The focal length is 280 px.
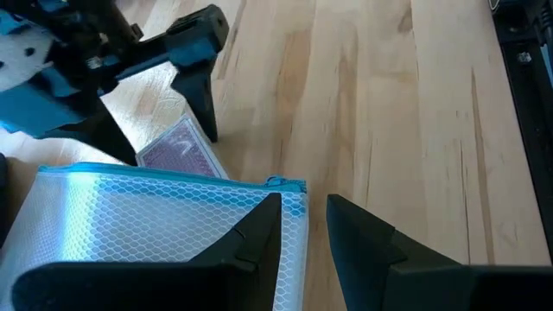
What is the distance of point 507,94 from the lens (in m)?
0.18

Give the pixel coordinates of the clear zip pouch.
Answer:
(130,215)

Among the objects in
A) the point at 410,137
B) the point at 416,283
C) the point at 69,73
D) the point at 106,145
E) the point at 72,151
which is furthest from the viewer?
the point at 72,151

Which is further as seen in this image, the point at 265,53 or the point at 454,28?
the point at 265,53

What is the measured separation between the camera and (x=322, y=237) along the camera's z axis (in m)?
0.18

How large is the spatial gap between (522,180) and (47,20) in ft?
0.93

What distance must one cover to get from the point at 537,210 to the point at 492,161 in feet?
0.11

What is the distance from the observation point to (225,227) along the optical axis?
18.4 cm

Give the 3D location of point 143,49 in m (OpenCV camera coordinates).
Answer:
(-0.094, -0.076, 0.195)

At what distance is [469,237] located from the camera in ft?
0.51

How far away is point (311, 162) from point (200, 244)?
9.6cm

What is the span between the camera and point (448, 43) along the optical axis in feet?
0.69

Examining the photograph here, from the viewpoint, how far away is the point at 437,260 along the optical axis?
60 millimetres

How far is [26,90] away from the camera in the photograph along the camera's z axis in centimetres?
13.7

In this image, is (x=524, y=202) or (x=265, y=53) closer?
(x=524, y=202)

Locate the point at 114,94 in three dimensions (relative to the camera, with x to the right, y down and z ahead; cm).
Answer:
(-21.3, -8.2, 36.1)

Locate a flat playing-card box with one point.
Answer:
[181,155]

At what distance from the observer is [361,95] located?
8.64 inches

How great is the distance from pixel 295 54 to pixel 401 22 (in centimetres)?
9.5
